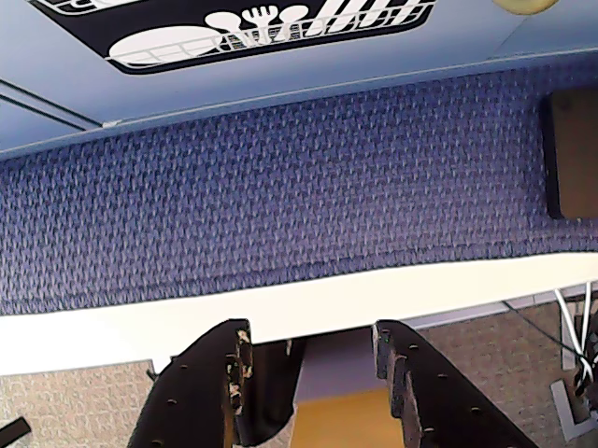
camera depth of the surface at x=305, y=154 - 0.388m.
the surface at x=383, y=113 depth (from camera) - 0.386m.
camera range to the surface at x=193, y=232 - 0.392m.
